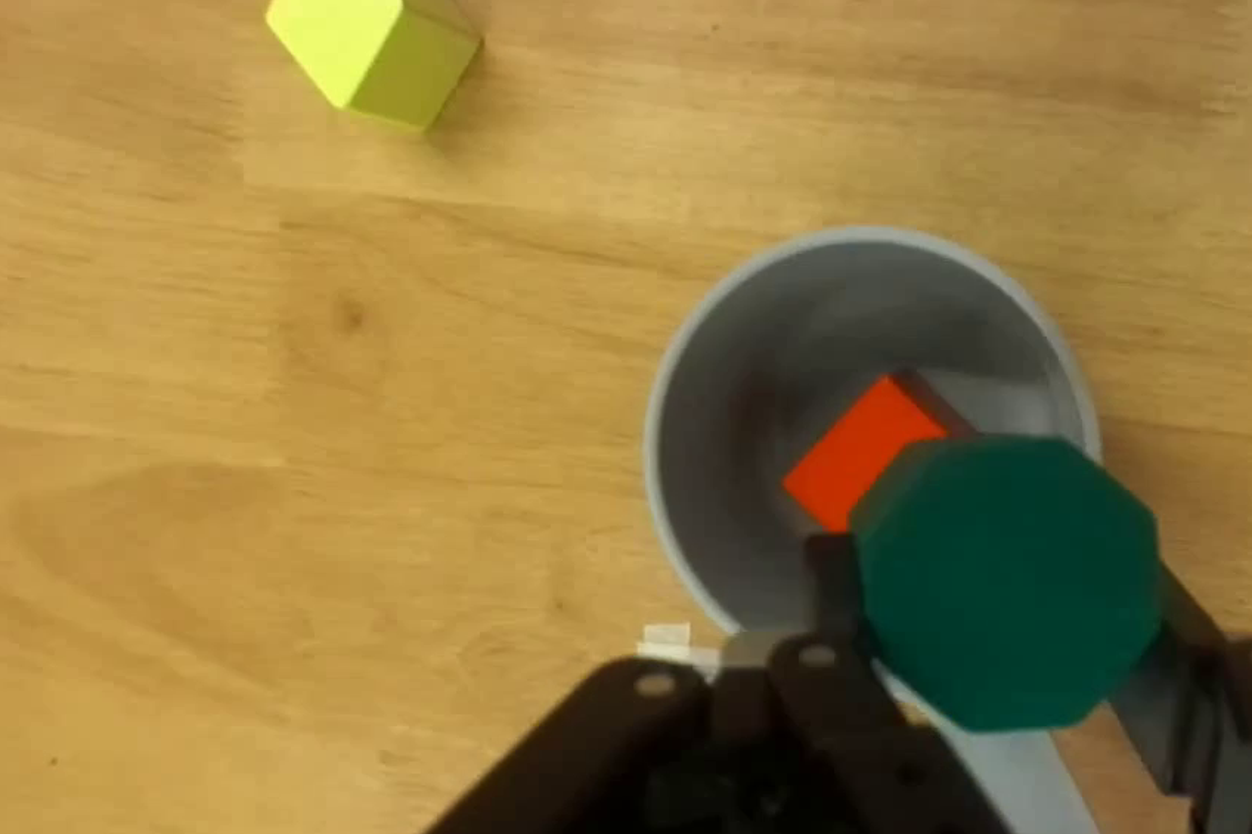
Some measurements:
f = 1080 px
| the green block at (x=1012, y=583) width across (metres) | 0.041 |
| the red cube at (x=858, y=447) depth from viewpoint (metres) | 0.224 |
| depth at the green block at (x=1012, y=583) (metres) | 0.146 |
